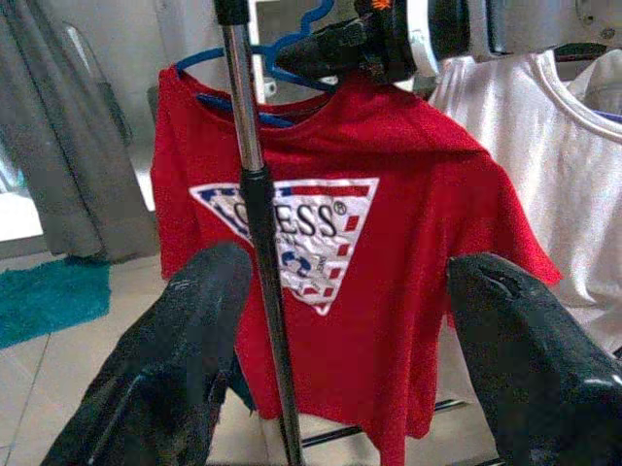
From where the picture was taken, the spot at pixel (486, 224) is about 33.8 cm away.
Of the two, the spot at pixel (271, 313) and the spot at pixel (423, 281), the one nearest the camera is the spot at pixel (423, 281).
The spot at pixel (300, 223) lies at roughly 41.9 cm from the camera.
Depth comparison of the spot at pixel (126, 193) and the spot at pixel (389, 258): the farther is the spot at pixel (126, 193).
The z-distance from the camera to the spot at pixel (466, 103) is 49.9 cm.
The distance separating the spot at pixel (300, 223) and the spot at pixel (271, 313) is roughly 13.6 cm.
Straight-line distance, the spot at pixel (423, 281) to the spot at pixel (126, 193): 98.2 cm.
